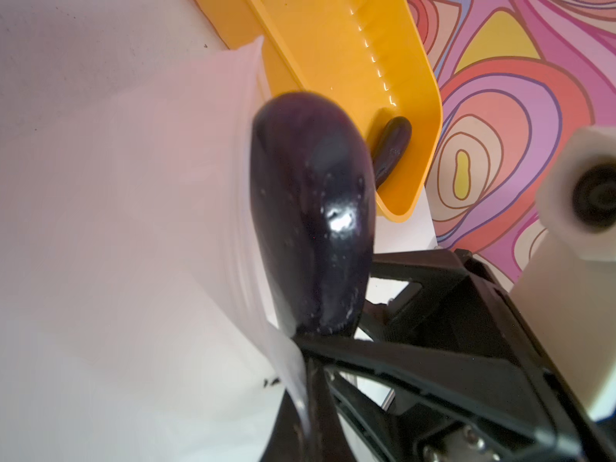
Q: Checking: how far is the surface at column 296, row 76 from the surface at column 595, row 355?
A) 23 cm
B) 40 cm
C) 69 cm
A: A) 23 cm
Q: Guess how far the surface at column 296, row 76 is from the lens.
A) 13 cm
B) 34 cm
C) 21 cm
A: C) 21 cm
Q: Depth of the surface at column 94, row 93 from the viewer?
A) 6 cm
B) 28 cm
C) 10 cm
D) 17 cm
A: D) 17 cm
